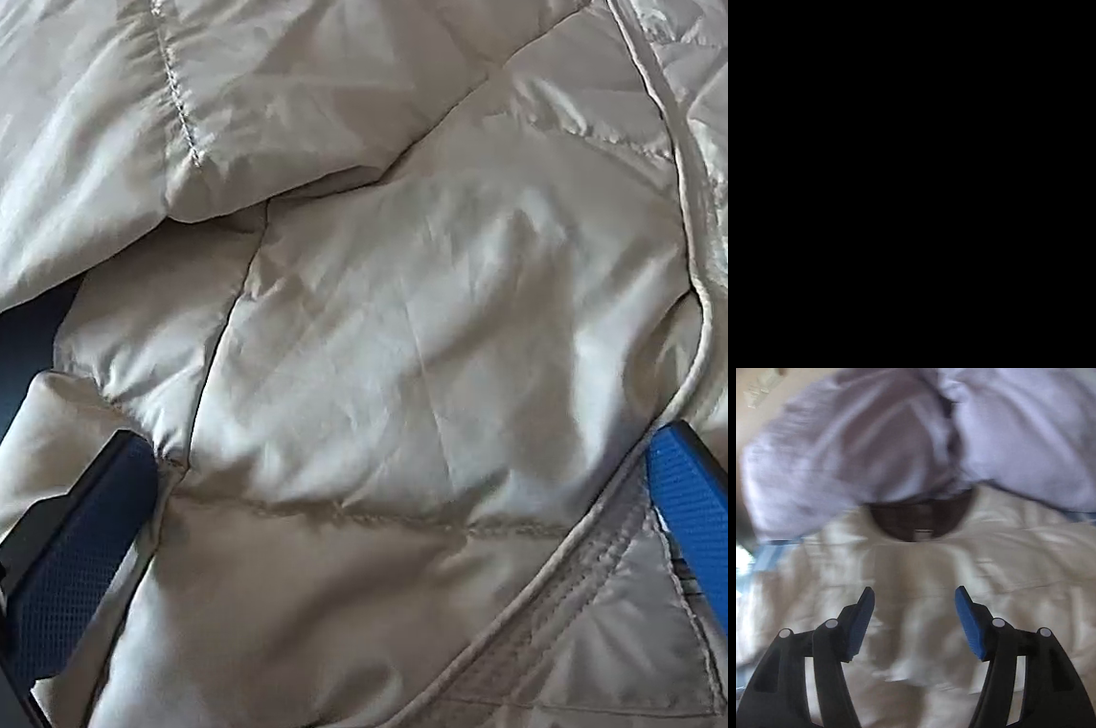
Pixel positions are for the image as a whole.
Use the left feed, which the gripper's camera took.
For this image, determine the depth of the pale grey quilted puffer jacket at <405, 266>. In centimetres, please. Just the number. 12.7
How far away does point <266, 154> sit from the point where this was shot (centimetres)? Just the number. 12.7
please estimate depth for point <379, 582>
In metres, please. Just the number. 0.092
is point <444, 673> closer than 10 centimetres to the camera Yes
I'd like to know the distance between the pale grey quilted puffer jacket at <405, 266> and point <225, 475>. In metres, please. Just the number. 0.058
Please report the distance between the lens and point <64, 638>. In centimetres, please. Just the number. 7.6
